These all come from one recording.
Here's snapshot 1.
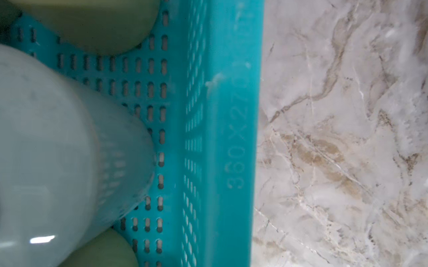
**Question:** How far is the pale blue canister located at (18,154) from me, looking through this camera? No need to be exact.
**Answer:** roughly 7 centimeters

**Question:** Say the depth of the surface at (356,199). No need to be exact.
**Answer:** roughly 16 centimeters

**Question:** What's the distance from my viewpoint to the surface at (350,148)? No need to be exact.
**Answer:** roughly 16 centimeters

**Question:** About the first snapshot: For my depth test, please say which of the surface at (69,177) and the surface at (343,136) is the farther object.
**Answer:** the surface at (343,136)

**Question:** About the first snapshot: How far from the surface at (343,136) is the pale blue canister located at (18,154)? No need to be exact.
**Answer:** roughly 18 centimeters

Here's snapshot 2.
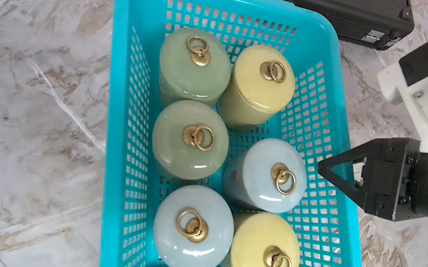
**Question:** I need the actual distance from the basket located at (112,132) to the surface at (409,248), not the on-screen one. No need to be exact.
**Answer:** roughly 52 centimeters

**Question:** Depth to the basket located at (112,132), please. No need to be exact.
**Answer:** roughly 19 centimeters

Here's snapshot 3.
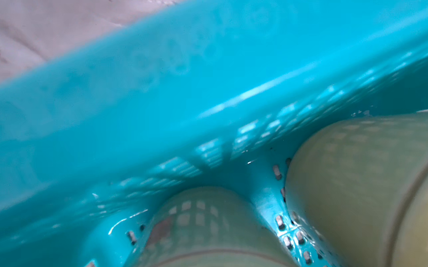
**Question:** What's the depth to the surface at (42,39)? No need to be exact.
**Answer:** roughly 13 centimeters

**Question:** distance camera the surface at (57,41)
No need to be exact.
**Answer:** roughly 13 centimeters

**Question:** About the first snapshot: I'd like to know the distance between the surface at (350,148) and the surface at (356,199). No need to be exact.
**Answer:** roughly 4 centimeters

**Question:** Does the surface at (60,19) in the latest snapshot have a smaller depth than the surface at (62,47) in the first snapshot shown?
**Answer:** yes

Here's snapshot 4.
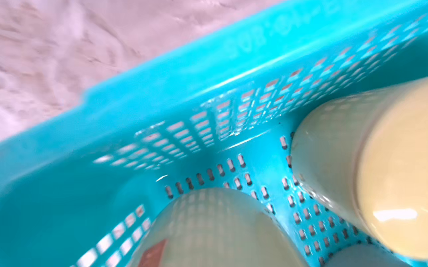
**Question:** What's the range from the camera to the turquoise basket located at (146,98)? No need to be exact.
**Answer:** roughly 7 centimeters

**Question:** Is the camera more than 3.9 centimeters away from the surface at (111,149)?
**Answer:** yes

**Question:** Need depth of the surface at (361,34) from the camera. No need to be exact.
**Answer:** roughly 8 centimeters

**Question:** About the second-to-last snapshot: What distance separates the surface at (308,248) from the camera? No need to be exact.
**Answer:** roughly 14 centimeters

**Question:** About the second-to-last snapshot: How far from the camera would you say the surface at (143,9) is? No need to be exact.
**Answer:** roughly 13 centimeters

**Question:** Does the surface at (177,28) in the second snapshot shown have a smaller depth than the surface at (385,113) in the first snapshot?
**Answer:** no

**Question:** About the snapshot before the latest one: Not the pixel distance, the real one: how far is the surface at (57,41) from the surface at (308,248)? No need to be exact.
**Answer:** roughly 19 centimeters

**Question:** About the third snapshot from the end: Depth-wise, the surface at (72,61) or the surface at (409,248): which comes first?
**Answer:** the surface at (72,61)

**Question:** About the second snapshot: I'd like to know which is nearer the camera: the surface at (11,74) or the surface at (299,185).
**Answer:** the surface at (299,185)

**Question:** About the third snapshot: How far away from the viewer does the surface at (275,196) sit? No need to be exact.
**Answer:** roughly 14 centimeters

